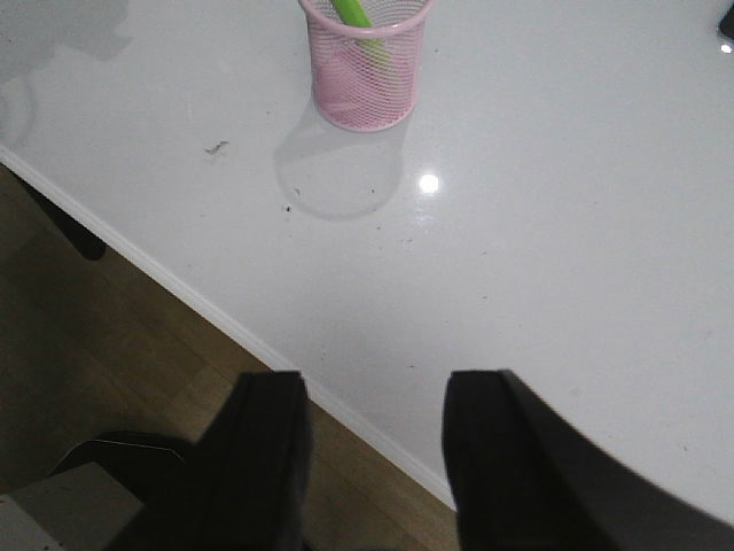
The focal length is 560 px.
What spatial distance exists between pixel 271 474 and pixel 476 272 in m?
0.314

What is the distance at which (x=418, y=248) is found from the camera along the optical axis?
387 millimetres

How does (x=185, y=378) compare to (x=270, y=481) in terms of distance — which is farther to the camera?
(x=185, y=378)

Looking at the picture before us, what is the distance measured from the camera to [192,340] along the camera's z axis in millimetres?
1172

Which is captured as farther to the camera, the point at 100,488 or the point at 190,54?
the point at 100,488

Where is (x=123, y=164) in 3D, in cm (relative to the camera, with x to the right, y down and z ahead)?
(-17.4, -7.1, 41.2)

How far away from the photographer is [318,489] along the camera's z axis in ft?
3.374

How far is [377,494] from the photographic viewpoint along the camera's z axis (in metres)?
1.027

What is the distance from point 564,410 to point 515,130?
207mm

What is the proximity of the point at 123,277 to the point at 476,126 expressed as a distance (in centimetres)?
101.2

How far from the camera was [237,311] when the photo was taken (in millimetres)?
367

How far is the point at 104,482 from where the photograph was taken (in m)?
0.871

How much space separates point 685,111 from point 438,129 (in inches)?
7.47

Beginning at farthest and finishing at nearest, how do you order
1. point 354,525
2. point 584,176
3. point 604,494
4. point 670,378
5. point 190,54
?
1. point 354,525
2. point 190,54
3. point 584,176
4. point 670,378
5. point 604,494

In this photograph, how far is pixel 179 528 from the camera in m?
0.072

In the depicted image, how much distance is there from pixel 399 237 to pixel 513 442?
1.000 ft

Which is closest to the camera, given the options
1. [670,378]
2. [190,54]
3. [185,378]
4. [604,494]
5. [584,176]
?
[604,494]

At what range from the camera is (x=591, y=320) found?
367 millimetres

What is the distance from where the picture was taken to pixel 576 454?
8.1 centimetres

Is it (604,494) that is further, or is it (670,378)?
(670,378)

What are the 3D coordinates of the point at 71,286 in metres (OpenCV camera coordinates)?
(-0.626, 0.052, 1.220)

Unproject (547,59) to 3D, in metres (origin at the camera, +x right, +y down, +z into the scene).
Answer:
(0.147, -0.163, 0.456)

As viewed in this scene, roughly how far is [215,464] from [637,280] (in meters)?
0.359
